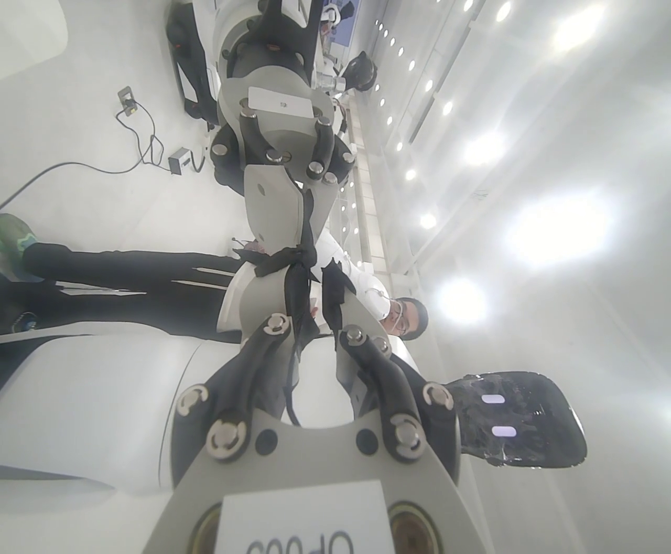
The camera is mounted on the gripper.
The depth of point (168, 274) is 83.4 cm.
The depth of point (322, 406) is 34.4 cm.
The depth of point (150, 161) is 163.0 cm.
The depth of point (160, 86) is 161.0 cm.
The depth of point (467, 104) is 446.4 cm.
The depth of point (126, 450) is 28.6 cm.
